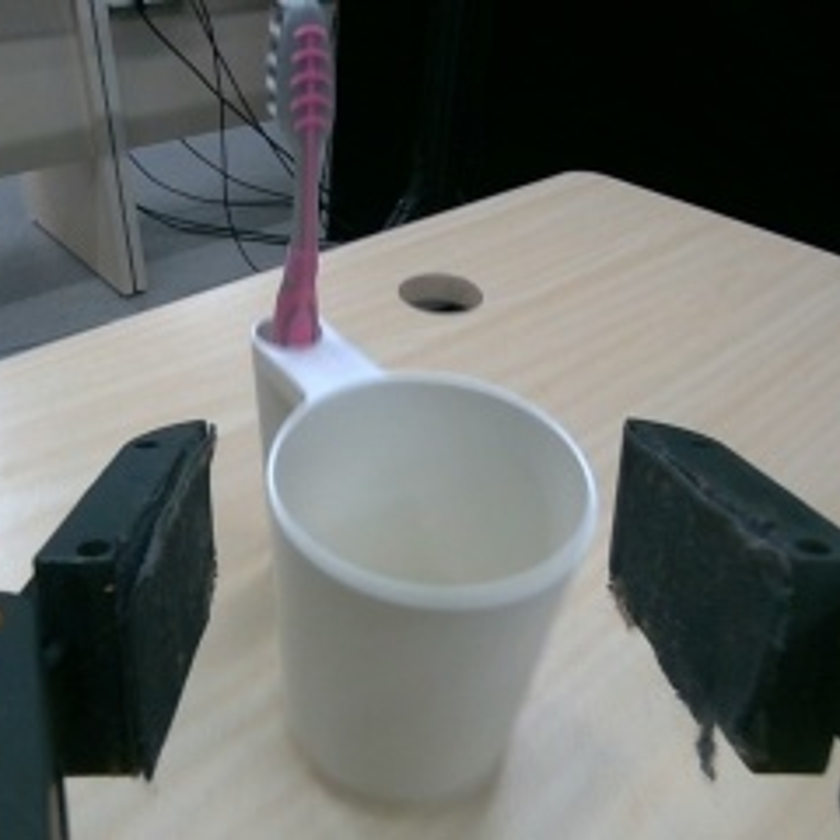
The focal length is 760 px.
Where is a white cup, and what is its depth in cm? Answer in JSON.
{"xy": [432, 502], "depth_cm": 22.0}
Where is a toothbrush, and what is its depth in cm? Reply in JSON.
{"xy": [306, 47], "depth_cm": 15.7}
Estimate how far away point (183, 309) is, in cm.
42.0
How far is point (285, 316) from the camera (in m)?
0.202
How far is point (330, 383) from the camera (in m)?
0.199
